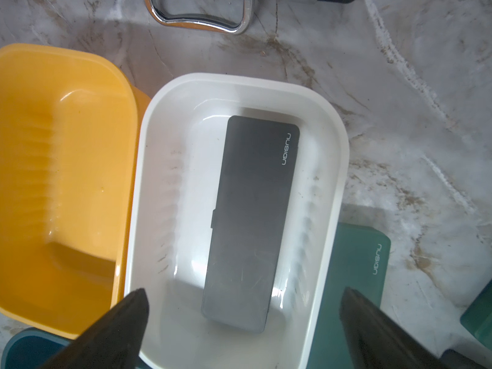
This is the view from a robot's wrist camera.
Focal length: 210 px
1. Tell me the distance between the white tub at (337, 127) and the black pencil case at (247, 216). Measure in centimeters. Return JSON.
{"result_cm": 10.6}
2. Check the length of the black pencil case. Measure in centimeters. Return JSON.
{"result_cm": 19.3}
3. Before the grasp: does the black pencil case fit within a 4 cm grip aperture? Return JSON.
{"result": false}
